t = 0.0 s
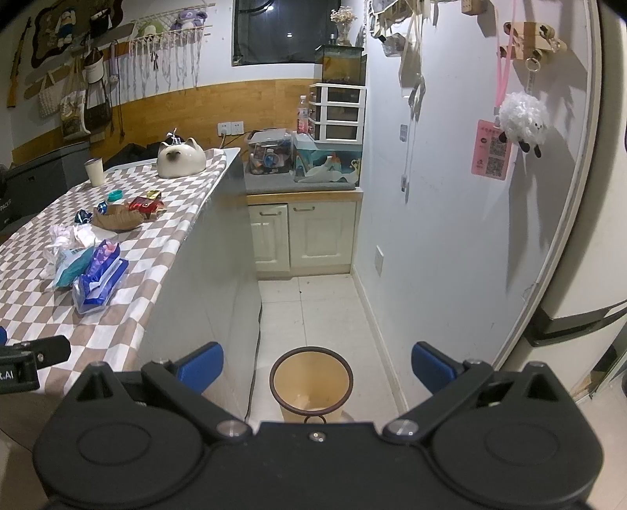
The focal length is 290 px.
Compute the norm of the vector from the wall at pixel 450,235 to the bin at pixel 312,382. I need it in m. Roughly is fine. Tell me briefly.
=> It comes to 0.7 meters.
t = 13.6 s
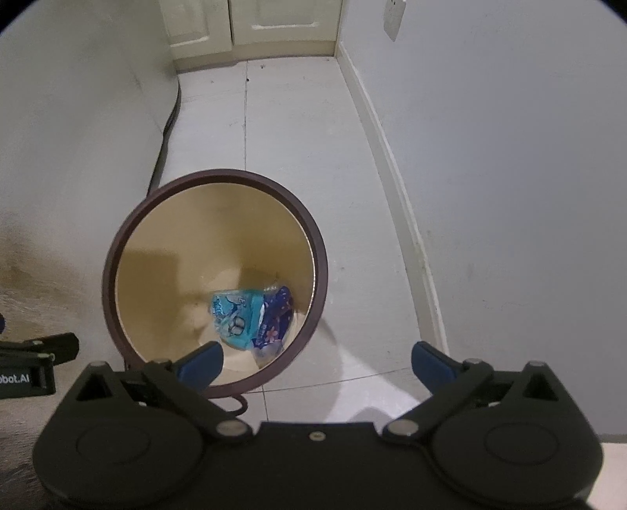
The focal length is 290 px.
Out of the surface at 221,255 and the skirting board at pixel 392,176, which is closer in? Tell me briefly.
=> Pretty sure it's the surface at 221,255.
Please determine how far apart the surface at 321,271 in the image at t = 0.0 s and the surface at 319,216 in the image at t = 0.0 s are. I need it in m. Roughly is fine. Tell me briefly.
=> About 0.3 meters, straight-line.
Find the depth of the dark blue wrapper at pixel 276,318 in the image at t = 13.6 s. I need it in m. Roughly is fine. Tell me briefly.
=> 0.5 meters from the camera.
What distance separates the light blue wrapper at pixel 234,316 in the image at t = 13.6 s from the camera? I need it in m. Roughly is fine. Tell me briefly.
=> I'd estimate 0.5 meters.
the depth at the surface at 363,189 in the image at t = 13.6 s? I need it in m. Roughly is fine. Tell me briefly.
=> 0.6 meters or so.
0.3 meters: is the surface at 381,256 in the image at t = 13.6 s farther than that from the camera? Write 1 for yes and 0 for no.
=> 1
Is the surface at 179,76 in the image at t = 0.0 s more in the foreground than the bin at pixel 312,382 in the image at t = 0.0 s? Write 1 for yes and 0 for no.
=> 0
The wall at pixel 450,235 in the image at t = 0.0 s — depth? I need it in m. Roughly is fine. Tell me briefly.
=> Somewhere near 0.6 meters.
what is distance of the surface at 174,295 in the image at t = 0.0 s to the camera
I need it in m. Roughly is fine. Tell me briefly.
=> It's 0.4 meters away.
